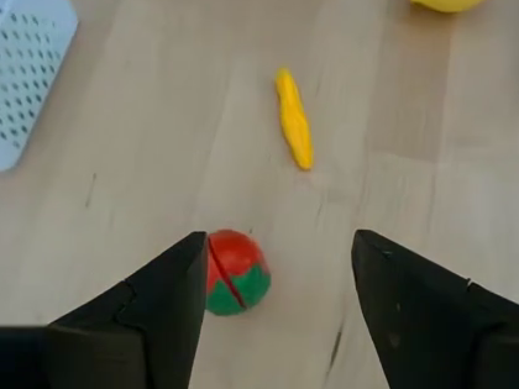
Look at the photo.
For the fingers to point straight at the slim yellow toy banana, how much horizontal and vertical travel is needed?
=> right 2.6 cm, then up 0.8 cm
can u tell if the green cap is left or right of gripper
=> left
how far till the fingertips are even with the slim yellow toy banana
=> about 15.1 cm
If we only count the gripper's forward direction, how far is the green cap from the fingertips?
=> about 6.8 cm
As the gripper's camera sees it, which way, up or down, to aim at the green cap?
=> down
